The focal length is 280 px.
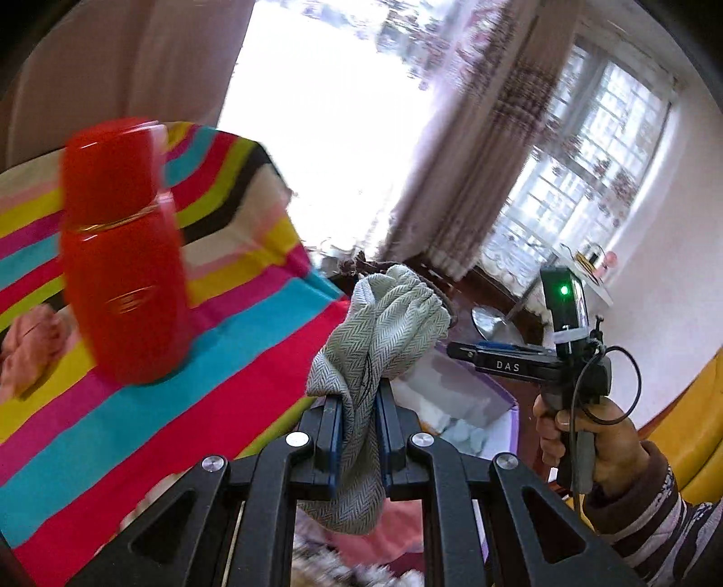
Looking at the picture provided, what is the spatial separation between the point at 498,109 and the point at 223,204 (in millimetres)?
1529

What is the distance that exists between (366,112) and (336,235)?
0.609 m

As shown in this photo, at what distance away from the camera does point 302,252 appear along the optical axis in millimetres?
406

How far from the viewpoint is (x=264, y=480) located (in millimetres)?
57

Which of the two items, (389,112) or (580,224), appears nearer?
(389,112)

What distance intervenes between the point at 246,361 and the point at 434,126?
1027 mm

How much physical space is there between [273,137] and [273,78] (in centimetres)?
18.9

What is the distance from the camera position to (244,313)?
1.069ft

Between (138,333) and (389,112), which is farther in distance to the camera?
(389,112)

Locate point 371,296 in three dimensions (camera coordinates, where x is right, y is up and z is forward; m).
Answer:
(0.006, 0.006, 0.129)

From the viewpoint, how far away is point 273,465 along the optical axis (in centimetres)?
6.3

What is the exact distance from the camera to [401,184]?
104.6cm

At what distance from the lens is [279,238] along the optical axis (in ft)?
1.270

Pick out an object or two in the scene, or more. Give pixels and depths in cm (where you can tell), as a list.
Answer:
- red bottle [122,253]: 14.0 cm
- brown drawstring [357,266]
- grey herringbone pouch [384,330]: 12.1 cm
- striped cloth [253,343]: 29.9 cm

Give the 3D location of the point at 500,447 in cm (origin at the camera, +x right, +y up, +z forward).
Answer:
(19.9, -19.4, 32.0)

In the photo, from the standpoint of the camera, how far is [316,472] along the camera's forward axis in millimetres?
67

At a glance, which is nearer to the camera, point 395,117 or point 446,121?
point 446,121

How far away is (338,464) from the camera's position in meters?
0.073
